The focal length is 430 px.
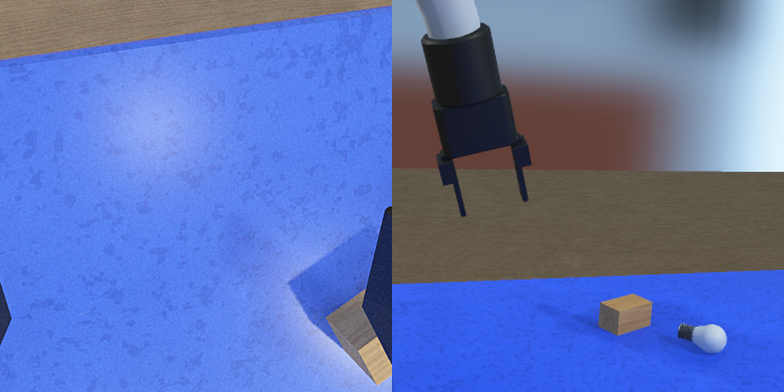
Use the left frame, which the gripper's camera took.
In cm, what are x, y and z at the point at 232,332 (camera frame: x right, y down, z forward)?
(1.9, 7.1, 22.8)

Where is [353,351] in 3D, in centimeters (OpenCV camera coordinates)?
(8.2, 8.1, 23.1)

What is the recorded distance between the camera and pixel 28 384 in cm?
20.1

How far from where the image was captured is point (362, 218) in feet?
0.75

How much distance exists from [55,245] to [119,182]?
0.125 ft

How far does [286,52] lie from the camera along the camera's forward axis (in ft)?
0.61

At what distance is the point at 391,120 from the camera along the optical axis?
0.21 m

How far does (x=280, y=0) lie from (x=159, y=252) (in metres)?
0.93

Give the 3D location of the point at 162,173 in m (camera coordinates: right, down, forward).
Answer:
(-0.014, -0.010, 0.187)

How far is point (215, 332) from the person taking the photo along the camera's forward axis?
0.23 meters

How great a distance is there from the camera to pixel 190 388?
232 millimetres

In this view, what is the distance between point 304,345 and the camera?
0.25 meters

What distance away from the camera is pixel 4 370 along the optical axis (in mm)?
195

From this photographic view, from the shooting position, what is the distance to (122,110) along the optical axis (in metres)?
0.17

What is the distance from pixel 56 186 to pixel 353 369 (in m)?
0.21

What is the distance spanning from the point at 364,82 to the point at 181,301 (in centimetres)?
13.4
